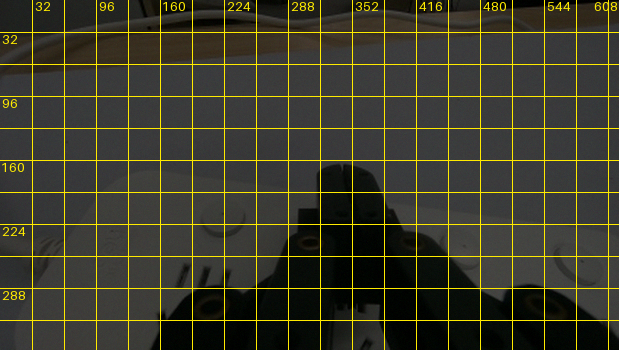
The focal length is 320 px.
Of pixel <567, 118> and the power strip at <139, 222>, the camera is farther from pixel <567, 118>.
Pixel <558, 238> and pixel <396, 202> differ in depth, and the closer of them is pixel <558, 238>.
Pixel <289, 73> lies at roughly 229 millimetres from the camera.
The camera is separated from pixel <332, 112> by 203 millimetres.
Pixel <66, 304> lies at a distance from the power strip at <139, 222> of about 29 millimetres.
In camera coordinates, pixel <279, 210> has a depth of 114 millimetres.
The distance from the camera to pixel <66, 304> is 87 millimetres.
